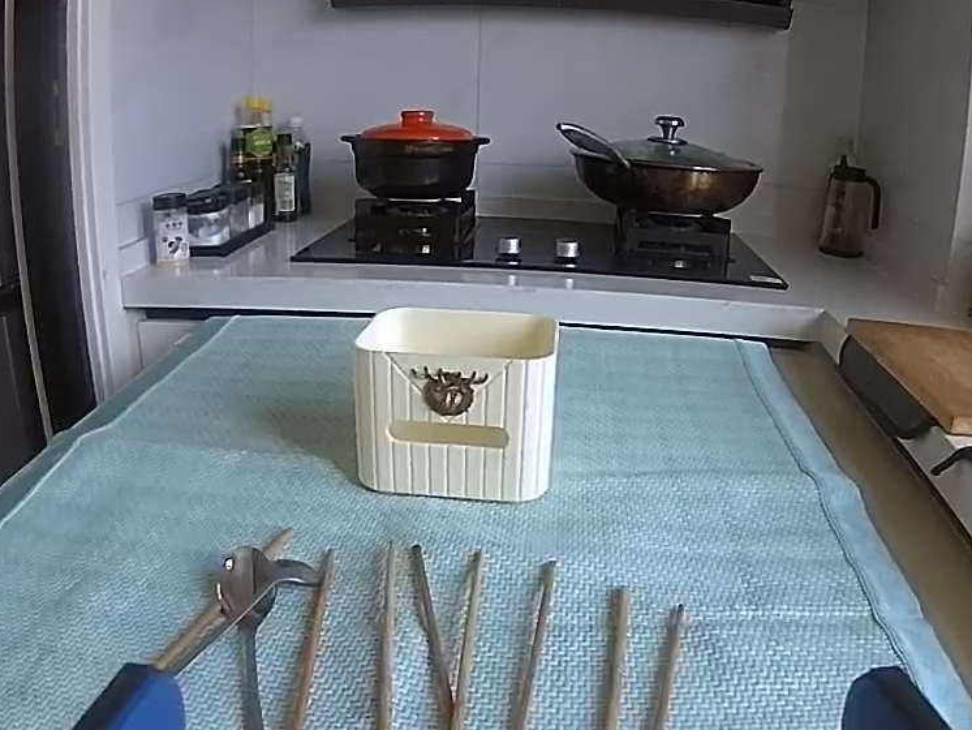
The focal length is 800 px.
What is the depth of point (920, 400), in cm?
67.1
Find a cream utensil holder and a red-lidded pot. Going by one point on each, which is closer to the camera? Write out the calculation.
Cream utensil holder: at (454, 391), depth ≈ 58.3 cm
Red-lidded pot: at (417, 155), depth ≈ 115.4 cm
Depths: 58.3 < 115.4
Closer to the camera: cream utensil holder
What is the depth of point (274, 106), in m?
1.429
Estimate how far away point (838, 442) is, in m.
0.737
